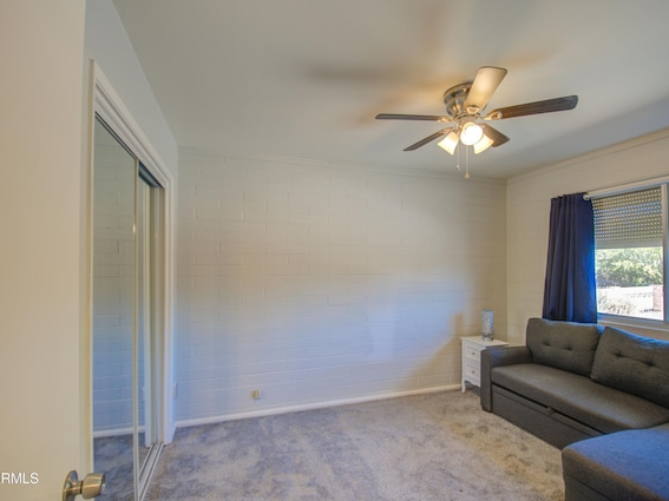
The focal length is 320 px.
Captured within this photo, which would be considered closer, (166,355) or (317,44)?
(317,44)

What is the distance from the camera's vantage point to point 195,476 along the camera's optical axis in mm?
2187

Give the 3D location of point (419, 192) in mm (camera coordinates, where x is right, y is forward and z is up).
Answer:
(1006, 3763, 686)

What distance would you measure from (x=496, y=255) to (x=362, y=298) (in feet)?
6.24

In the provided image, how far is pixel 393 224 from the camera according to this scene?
3644 millimetres

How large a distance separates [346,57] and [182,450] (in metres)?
3.00

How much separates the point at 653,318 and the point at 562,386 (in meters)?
1.02

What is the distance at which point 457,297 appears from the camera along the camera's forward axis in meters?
3.87

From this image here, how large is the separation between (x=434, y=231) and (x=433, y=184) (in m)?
0.57

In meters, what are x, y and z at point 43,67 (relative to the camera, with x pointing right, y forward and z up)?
(-0.51, 0.56, 0.32)

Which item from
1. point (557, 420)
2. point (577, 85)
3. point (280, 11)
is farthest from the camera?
point (557, 420)

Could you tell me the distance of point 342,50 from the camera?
1.64 m

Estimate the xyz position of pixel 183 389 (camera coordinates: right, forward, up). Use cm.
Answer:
(-138, 290, -127)

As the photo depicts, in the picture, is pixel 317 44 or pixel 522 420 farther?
pixel 522 420

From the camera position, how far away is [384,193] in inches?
143

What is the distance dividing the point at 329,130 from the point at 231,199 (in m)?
1.18

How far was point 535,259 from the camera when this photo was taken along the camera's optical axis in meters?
3.72

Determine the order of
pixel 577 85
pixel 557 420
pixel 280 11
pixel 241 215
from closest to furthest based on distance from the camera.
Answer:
pixel 280 11 < pixel 577 85 < pixel 557 420 < pixel 241 215

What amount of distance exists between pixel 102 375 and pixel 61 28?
1.38 metres

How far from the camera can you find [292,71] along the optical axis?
5.94 ft

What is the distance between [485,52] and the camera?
163cm

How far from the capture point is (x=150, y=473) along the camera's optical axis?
220 cm

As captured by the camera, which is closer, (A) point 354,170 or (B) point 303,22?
(B) point 303,22
